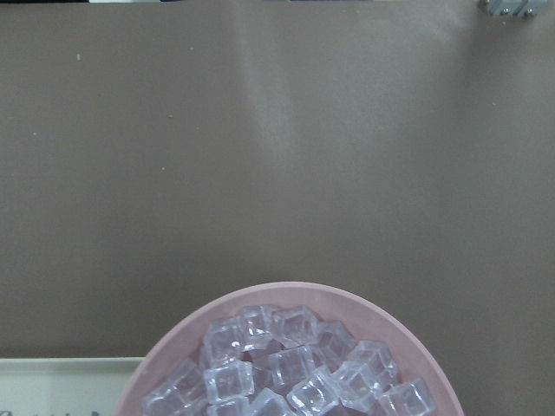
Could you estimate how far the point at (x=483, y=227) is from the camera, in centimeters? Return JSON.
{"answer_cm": 38}

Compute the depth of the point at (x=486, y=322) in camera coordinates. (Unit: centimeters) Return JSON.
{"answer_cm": 35}

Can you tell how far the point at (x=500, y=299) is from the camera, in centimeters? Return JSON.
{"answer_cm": 36}

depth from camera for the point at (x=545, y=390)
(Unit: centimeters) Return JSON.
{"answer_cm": 33}

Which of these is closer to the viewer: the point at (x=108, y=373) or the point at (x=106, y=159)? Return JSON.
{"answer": "point at (x=108, y=373)"}

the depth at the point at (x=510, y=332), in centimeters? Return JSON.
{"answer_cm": 35}

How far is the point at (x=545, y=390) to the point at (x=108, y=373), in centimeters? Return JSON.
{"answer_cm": 35}

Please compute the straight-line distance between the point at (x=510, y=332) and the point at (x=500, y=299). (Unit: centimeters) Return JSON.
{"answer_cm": 3}

